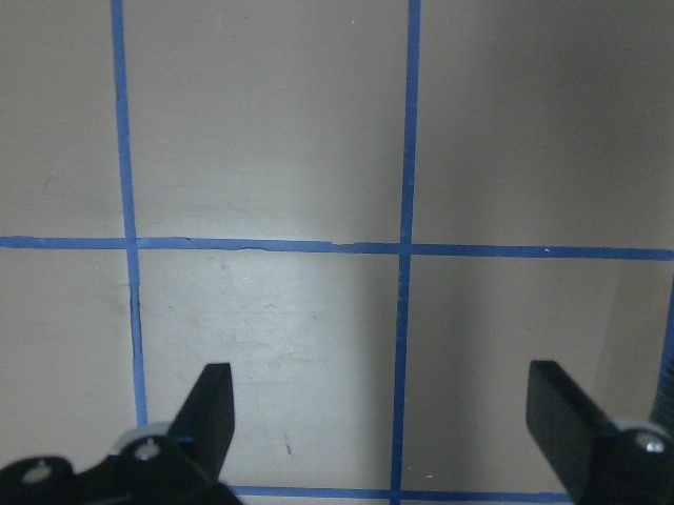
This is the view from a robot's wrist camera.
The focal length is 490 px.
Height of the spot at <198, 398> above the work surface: 31.0cm
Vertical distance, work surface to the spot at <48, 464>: 33.8cm
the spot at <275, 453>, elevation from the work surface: 0.0cm
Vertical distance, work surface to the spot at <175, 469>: 34.0cm
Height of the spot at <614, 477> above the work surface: 33.6cm
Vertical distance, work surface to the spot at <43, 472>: 34.0cm
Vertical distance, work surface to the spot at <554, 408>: 30.7cm
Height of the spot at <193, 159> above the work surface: 0.0cm
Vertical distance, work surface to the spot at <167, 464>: 33.8cm
